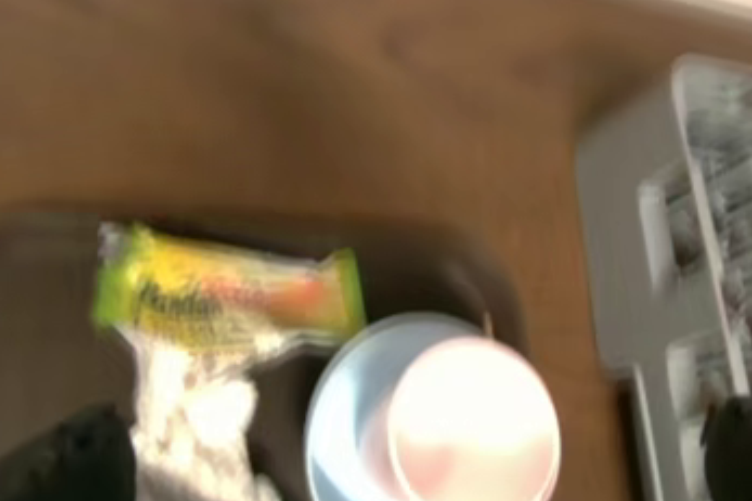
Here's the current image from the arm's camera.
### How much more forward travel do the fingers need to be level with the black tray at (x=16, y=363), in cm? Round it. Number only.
18

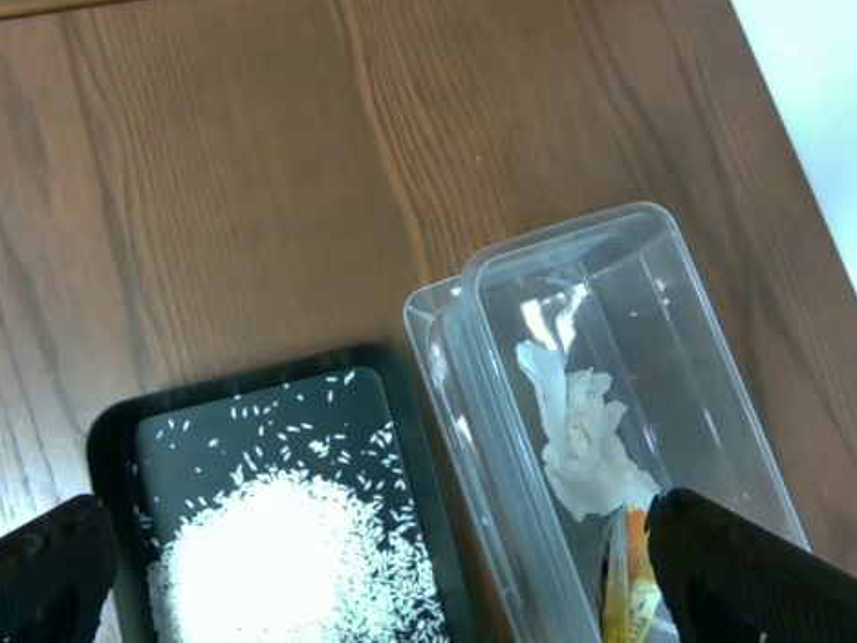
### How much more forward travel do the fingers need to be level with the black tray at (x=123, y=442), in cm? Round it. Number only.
22

